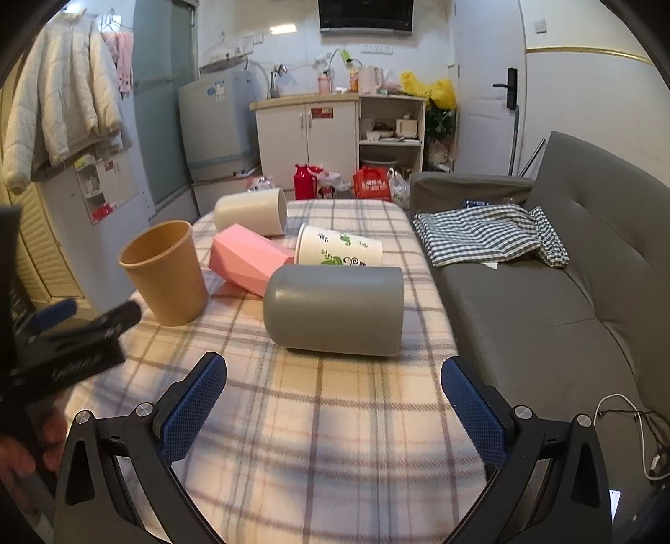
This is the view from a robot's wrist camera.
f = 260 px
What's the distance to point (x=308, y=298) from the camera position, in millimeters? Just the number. 179
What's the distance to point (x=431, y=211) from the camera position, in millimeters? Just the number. 919
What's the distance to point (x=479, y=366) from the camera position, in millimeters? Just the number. 436
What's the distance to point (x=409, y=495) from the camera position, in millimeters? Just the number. 115
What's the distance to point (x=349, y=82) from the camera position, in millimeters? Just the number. 1611
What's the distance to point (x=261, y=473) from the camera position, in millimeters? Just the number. 131
